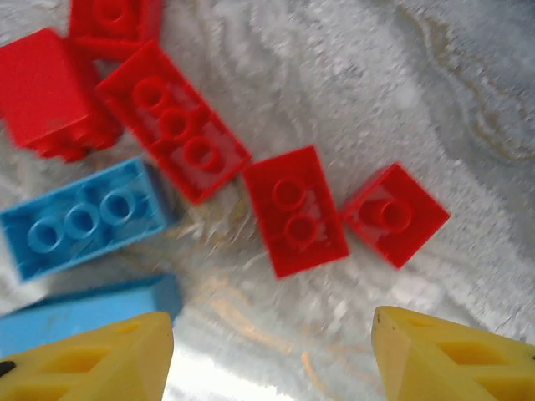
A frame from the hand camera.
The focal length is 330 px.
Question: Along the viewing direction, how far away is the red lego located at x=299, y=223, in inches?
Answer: 5.3in

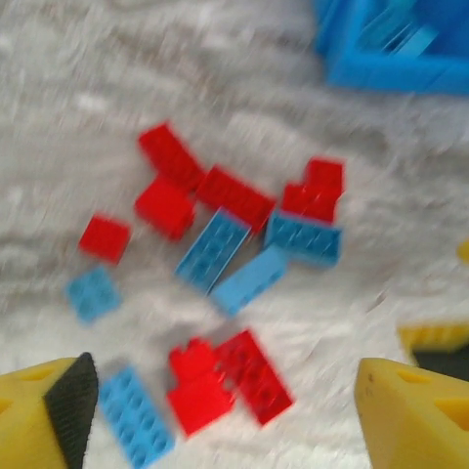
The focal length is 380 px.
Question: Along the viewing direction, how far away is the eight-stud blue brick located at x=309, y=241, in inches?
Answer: 12.8in

